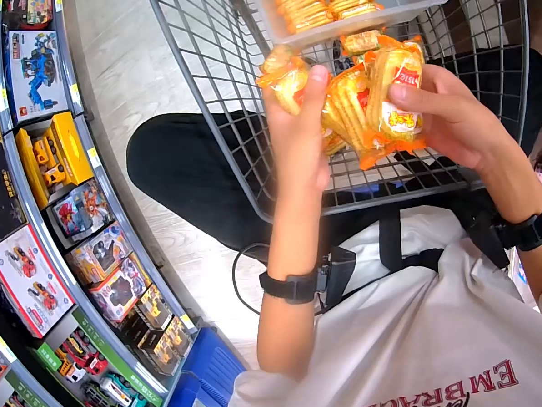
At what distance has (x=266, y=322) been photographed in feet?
1.017

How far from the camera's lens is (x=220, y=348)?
1.413 meters

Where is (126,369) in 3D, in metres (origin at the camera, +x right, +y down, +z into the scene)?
(-0.615, 0.672, 0.894)

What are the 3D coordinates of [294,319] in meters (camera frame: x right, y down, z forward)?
(0.024, 0.131, 0.299)

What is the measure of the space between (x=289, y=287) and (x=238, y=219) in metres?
0.149

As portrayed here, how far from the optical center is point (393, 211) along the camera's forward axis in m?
0.386

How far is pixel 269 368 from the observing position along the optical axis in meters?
0.313

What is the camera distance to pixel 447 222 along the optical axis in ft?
1.170

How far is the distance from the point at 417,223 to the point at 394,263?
0.232ft

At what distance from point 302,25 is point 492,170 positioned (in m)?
0.412

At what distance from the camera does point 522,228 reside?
198 mm

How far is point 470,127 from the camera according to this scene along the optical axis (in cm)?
17.9

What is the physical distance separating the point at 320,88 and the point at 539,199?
246 millimetres

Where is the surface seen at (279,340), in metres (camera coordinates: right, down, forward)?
(0.007, 0.162, 0.306)

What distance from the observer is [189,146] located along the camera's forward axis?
1.227 ft

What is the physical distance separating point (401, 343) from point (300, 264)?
0.436ft

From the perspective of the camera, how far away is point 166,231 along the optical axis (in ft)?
4.274

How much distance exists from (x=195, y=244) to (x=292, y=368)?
3.434ft
